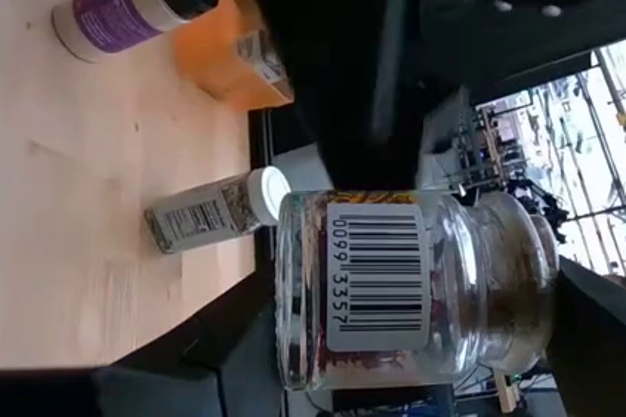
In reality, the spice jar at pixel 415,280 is 5.0 centimeters wide.
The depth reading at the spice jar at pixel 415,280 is 8.8 centimeters.
